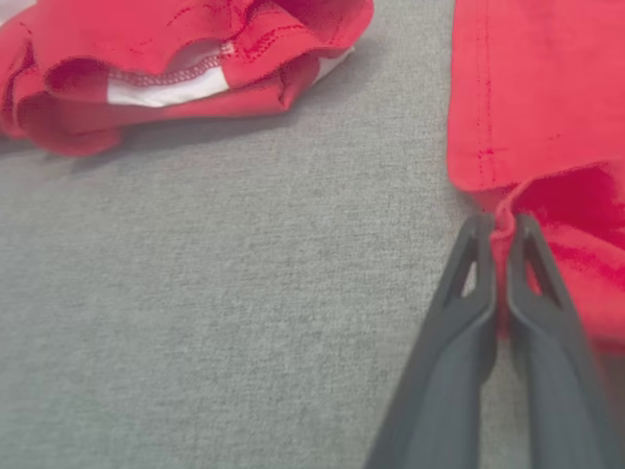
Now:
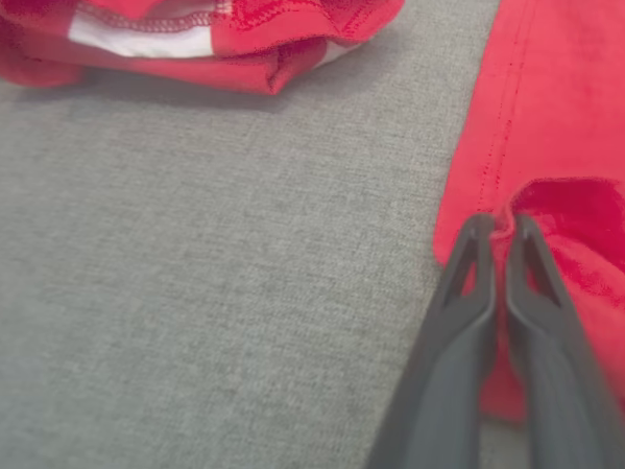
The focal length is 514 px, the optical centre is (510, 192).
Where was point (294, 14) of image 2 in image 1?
[286, 38]
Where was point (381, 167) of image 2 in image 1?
[391, 144]
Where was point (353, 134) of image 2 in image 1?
[360, 125]
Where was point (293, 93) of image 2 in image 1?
[301, 107]
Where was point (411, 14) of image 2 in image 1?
[382, 23]
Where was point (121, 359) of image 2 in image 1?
[221, 333]
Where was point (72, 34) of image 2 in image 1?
[111, 99]
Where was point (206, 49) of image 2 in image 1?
[221, 85]
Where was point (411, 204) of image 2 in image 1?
[424, 164]
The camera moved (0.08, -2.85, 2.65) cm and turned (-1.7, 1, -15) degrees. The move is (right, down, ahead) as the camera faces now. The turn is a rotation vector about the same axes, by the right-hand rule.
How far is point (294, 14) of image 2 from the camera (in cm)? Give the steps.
Same point in image 1: (286, 38)
Lens distortion: small
Corrected for the turn = (286, 38) rotated by (1.7, -1, 15) degrees = (323, -35)
Parallax in y = -35 - 14 = -49 px
Pixels from centre = -35 - 192 = -227 px
Depth = (focal length * move down - pixels from centre * move ahead) / parallax = (514 * (-2.85) - (-227) * 2.65) / (-49) = (-1464.9 - (-601.55)) / (-49) = -863.35 / (-49) = 17.6 cm
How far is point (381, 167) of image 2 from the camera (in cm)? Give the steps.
Same point in image 1: (391, 144)
Lens distortion: small
Corrected for the turn = (391, 144) rotated by (1.7, -1, 15) degrees = (400, 98)
Parallax in y = 98 - 167 = -69 px
Pixels from centre = 98 - 192 = -94 px
Depth = (focal length * move down - pixels from centre * move ahead) / parallax = (514 * (-2.85) - (-94) * 2.65) / (-69) = (-1464.9 - (-249.1)) / (-69) = -1215.8 / (-69) = 17.6 cm
